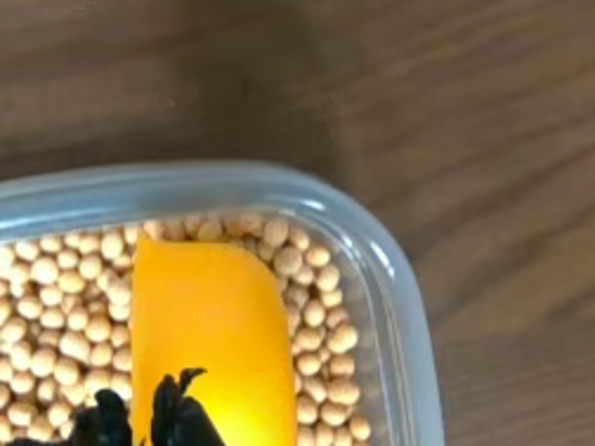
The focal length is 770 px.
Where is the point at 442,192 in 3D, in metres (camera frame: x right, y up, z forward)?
(0.046, 0.011, 0.271)

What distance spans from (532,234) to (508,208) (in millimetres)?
12

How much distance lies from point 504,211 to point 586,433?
8.2 centimetres

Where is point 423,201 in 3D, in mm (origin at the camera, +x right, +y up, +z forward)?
(40, 7, 270)

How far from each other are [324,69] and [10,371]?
13.8 cm

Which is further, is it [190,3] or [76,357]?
[190,3]

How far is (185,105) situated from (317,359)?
0.092m

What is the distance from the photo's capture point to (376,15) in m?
0.260

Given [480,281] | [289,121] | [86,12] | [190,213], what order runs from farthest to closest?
[480,281] > [289,121] > [86,12] > [190,213]

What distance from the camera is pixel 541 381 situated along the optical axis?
0.286m

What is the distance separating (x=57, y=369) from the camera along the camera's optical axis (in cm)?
19.3

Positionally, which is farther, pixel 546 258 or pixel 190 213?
pixel 546 258

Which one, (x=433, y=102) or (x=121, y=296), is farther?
(x=433, y=102)

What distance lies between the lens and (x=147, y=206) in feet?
0.582

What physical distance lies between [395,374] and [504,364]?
0.095 m

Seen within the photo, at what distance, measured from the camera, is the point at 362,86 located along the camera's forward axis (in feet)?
0.856

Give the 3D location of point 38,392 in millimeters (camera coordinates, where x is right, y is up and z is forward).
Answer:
(-67, -45, 193)

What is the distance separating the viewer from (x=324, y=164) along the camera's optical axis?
0.851 feet

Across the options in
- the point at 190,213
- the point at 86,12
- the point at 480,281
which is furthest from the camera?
the point at 480,281

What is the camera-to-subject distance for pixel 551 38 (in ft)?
0.909

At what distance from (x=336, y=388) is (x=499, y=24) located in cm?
13.7

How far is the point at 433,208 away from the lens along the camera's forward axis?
271 mm

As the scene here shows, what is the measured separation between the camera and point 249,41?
0.819 feet
